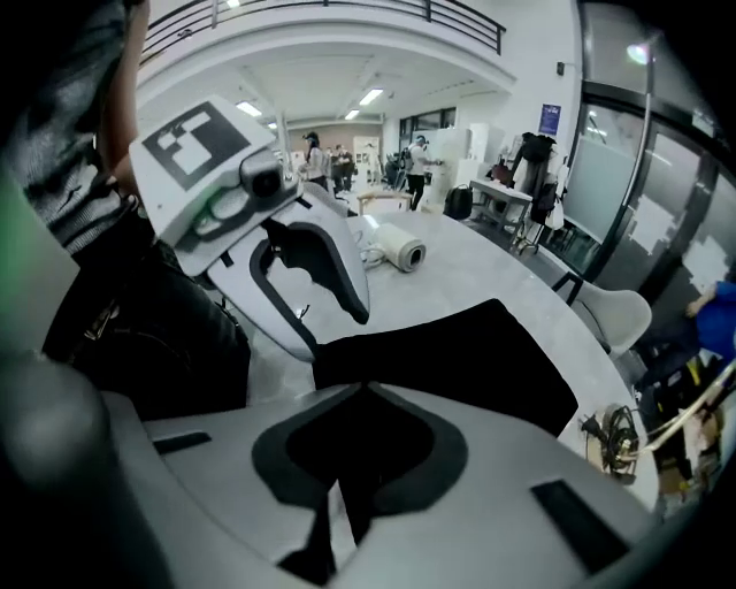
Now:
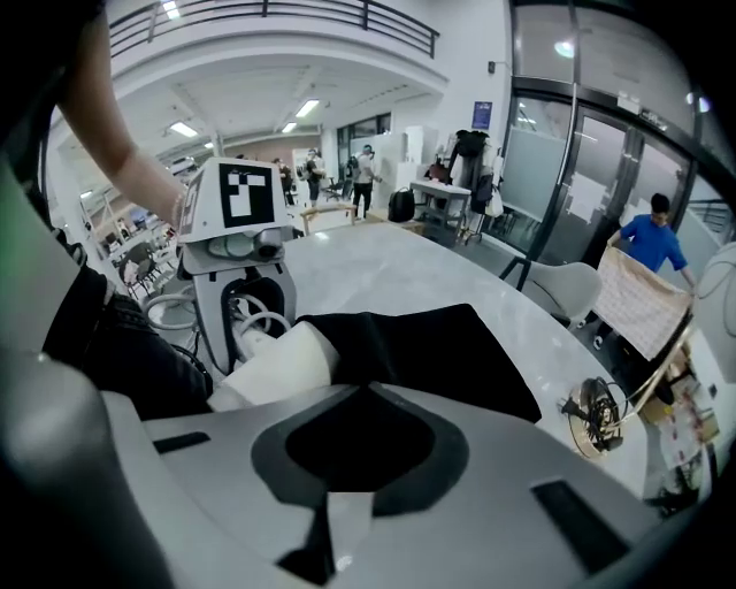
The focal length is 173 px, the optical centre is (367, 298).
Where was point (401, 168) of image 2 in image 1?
[463, 165]
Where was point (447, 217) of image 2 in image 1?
[505, 222]
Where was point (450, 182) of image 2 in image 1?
[512, 185]
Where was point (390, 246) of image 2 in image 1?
[441, 235]
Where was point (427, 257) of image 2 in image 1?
[476, 250]
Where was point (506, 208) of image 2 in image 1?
[567, 223]
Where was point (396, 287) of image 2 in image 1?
[441, 271]
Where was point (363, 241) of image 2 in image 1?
[414, 227]
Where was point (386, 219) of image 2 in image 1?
[441, 213]
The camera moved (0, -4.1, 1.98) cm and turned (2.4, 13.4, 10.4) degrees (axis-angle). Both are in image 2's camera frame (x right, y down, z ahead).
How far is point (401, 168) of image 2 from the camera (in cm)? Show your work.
In image 1: (463, 165)
Lens distortion: too large to triangulate
Estimated depth ≈ 263.2 cm
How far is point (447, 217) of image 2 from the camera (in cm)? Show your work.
In image 1: (505, 222)
Lens distortion: too large to triangulate
Estimated depth ≈ 192.2 cm
